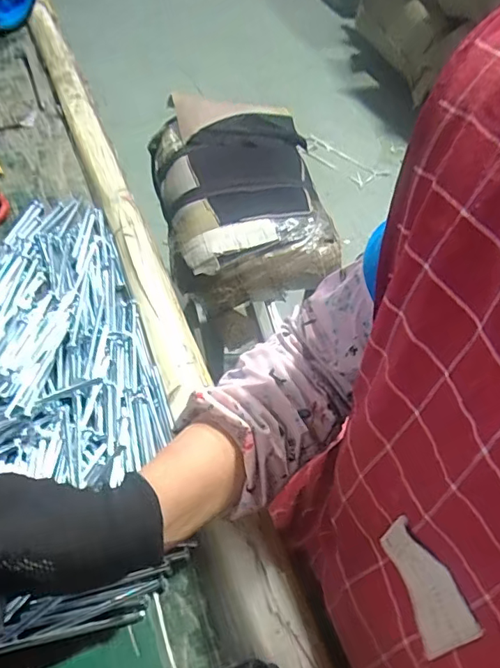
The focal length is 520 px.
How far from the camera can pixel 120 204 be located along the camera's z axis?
601 millimetres

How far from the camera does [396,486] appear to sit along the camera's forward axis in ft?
0.904

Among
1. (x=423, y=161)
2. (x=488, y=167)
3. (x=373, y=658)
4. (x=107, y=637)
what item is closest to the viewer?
(x=488, y=167)

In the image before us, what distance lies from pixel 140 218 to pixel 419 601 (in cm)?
49.3

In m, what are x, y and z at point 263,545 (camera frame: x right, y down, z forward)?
(0.010, 0.155, 0.373)

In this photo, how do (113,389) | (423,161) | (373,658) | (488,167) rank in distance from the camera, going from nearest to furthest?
(488,167), (423,161), (373,658), (113,389)

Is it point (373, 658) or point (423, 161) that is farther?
point (373, 658)

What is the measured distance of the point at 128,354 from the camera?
49.0 cm

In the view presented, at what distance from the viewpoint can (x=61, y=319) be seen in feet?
1.674

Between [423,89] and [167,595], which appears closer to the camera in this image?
[167,595]

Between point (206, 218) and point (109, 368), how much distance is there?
0.472 m

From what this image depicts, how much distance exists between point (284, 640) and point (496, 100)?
0.330 metres

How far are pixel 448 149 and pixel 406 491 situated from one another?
6.76 inches

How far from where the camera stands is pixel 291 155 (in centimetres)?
101.5

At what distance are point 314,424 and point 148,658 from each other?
7.80 inches

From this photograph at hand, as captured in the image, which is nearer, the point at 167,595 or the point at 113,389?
the point at 167,595

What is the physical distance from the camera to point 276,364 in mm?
382

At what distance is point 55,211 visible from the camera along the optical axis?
63.2 centimetres

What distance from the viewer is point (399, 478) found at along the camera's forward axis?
0.273 m

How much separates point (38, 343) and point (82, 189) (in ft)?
0.849

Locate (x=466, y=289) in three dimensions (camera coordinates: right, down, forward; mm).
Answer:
(97, -20, 232)

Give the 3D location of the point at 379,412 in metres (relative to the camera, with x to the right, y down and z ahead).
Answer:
(0.073, 0.044, 0.289)

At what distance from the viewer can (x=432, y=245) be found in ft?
0.816
